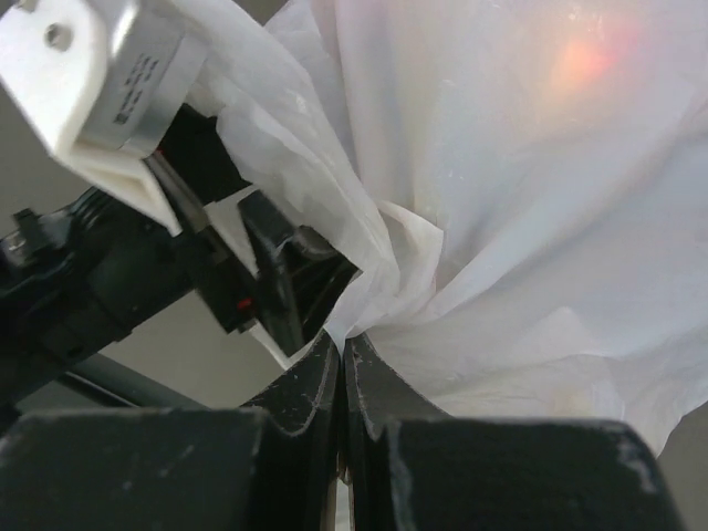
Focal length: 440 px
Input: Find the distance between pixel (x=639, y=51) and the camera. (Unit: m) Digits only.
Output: 0.282
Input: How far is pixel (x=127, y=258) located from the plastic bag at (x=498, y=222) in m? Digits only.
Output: 0.227
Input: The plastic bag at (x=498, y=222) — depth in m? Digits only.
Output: 0.294
